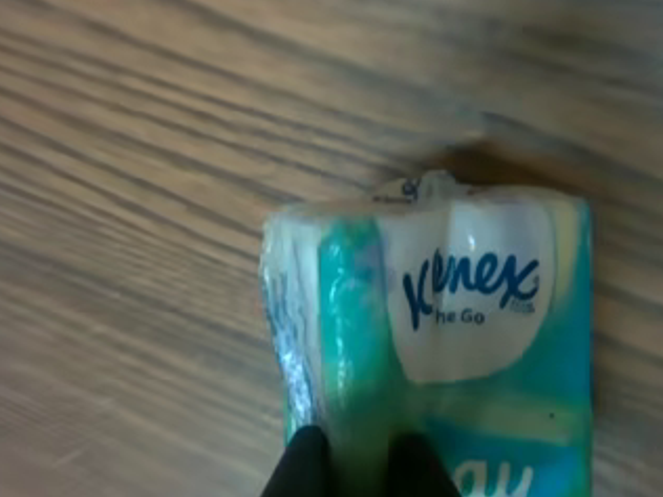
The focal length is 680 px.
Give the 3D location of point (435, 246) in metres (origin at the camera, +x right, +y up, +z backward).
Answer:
(0.014, 0.000, -0.090)

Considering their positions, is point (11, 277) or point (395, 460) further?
point (11, 277)

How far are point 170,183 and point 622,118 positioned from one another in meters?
0.096

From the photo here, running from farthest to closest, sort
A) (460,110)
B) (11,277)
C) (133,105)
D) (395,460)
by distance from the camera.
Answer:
(11,277), (133,105), (460,110), (395,460)

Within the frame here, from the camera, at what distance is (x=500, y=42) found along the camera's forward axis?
125 mm

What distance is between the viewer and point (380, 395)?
87 millimetres

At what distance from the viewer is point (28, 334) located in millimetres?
178

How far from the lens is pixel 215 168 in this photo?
15.0cm

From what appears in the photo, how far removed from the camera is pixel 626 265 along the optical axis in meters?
0.127

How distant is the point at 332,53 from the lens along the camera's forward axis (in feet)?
0.444

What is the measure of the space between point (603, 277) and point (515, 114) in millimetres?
36

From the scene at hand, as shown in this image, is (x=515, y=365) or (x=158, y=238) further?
(x=158, y=238)

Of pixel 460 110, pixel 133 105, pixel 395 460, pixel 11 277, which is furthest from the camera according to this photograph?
pixel 11 277

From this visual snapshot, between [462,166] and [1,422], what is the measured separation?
0.140 m

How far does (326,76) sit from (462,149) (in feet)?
0.103

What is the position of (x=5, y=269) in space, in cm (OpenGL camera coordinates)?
(-8.1, -0.5, -17.5)

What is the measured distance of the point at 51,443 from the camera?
18.4cm

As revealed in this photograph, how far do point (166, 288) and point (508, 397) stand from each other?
91mm

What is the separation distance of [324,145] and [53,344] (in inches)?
3.49

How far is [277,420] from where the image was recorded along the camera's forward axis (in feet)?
0.526

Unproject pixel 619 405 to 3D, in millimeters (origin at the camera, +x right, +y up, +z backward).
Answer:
(58, -32, -134)

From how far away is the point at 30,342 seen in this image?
0.178 metres

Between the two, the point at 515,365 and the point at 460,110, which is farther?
the point at 460,110
